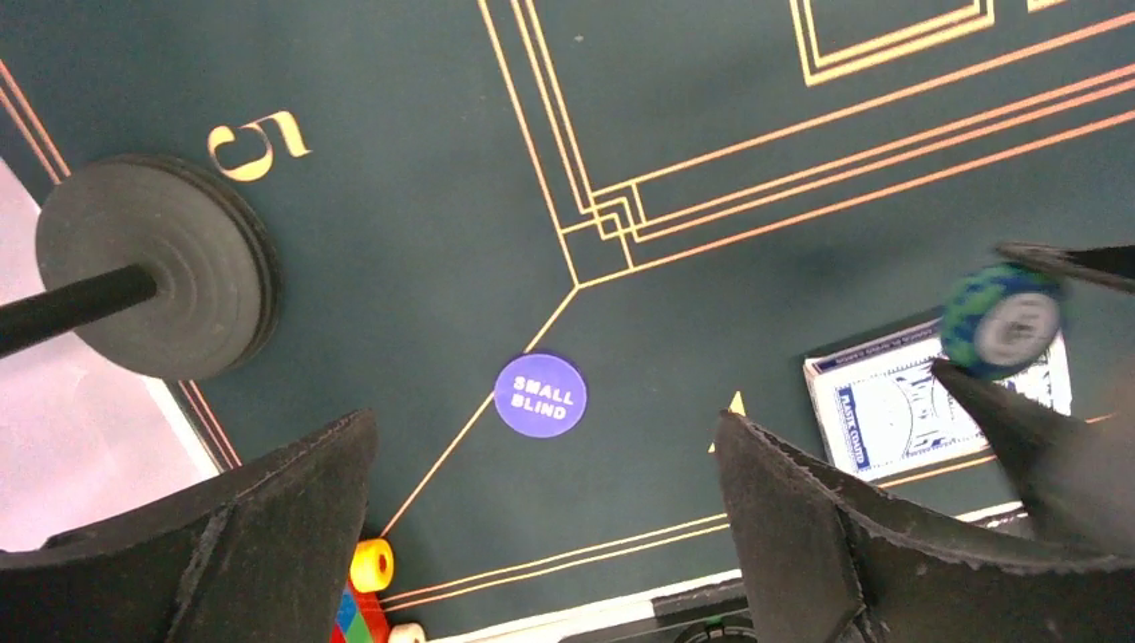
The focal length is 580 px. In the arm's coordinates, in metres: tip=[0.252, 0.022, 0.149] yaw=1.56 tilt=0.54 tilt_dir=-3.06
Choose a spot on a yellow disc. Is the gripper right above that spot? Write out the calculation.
Yellow disc: pixel (372, 563)
Spot straight below the gripper: (573, 290)
Offset right in the image ≈ -0.108 m
Offset up in the image ≈ -0.153 m
Image right, in the arm's axes = (cos(yaw), sin(yaw)) = (cos(1.56), sin(1.56)) = (0.011, 1.000)
Image up, in the arm's axes = (-sin(yaw), cos(yaw)) = (-1.000, 0.011)
Move = offset right * image right + offset up * image up = -0.108 * (0.011, 1.000) + (-0.153) * (-1.000, 0.011) = (0.152, -0.110) m
Target = tip + move = (0.252, 0.022) + (0.152, -0.110) = (0.404, -0.088) m
Distance to move = sqrt(0.152^2 + (-0.110)^2) = 0.188 m
Lined up (within 0.02 m)? 0.188 >= 0.02, so no
